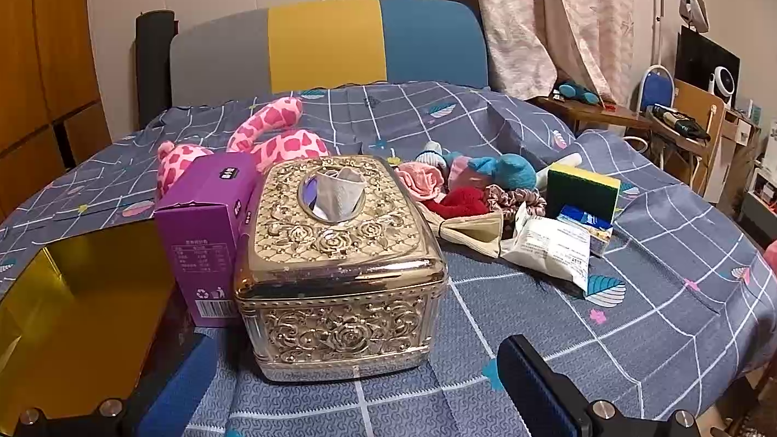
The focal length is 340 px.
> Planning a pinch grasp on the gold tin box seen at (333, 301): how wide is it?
~113 millimeters.
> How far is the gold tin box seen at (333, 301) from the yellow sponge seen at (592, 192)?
~362 millimeters.
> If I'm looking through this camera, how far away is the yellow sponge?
~344 millimeters.
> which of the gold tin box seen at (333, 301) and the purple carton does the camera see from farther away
The purple carton.
